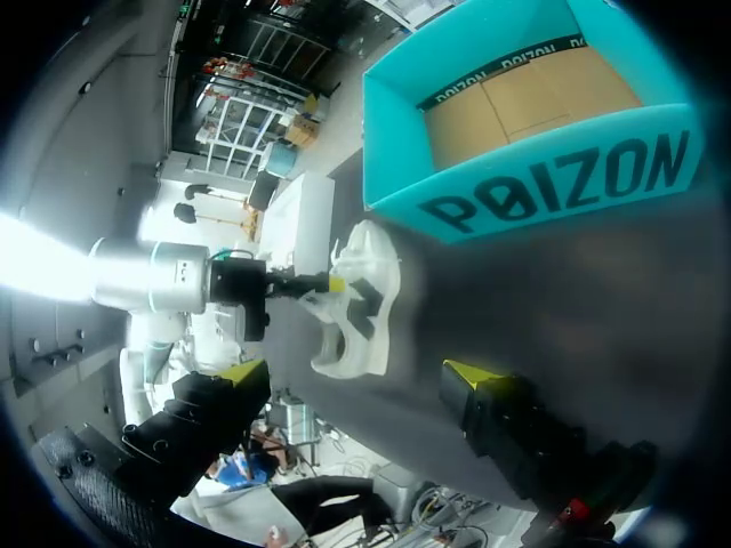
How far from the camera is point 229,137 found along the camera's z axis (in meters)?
3.344

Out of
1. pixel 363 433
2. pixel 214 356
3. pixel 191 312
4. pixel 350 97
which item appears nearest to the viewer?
pixel 191 312

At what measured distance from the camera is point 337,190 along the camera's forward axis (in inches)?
24.71

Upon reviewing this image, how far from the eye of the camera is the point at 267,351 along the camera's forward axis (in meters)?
0.972

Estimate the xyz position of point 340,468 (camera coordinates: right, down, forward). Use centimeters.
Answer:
(-15.1, 171.1, 164.8)

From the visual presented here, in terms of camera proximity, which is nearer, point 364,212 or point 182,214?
point 364,212

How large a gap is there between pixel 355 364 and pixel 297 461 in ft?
9.669

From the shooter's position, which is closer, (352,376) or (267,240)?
(352,376)

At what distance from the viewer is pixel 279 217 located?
795mm

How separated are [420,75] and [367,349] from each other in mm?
480

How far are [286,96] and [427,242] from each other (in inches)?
134.80

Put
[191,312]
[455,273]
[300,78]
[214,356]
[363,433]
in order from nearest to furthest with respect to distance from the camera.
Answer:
[191,312]
[455,273]
[363,433]
[300,78]
[214,356]

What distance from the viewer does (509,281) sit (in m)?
0.256

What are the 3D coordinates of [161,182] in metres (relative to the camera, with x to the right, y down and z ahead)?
(-4.143, -2.002, 3.538)

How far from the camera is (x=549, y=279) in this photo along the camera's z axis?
213 mm

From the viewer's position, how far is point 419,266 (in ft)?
1.244

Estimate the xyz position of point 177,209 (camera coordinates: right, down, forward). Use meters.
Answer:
(-3.468, -1.297, 3.564)

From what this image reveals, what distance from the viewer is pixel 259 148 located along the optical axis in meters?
3.659

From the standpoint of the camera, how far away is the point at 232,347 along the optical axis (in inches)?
150.12

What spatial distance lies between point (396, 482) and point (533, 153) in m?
1.275

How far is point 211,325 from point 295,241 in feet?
13.357

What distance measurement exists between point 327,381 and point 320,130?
326.5 cm

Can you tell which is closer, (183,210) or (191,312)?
(191,312)
